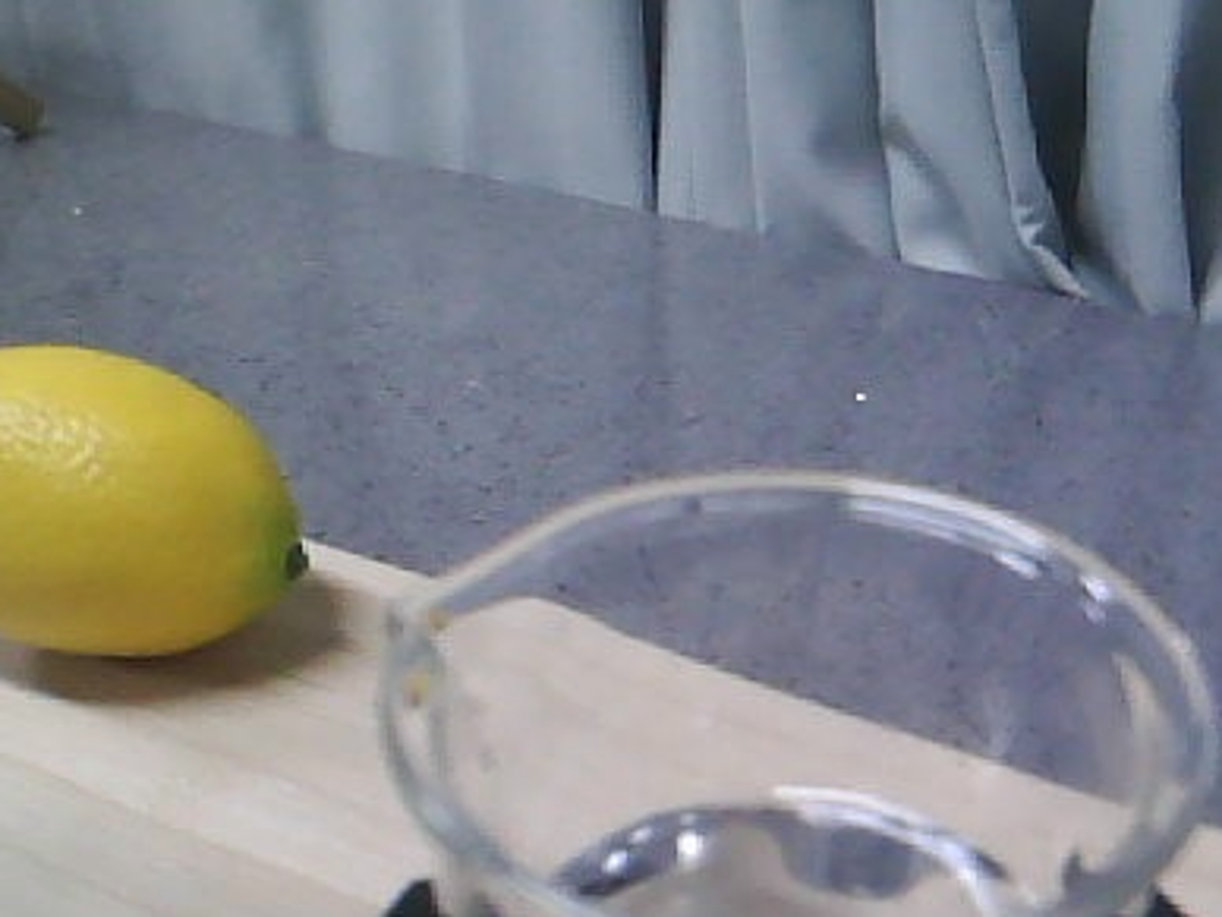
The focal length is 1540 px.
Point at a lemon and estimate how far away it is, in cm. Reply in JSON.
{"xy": [70, 493], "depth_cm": 30.6}
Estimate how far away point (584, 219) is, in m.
0.677
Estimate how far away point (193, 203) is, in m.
0.674
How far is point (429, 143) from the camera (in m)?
0.744
